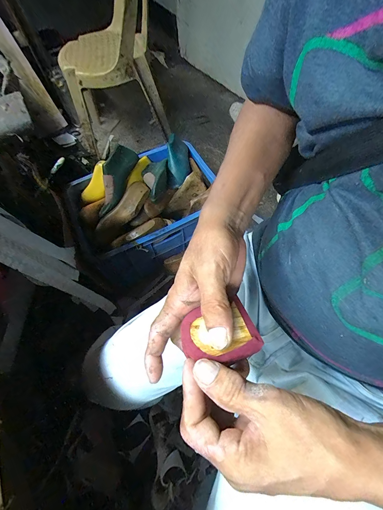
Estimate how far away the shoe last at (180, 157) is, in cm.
88.8
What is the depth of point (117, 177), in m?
0.81
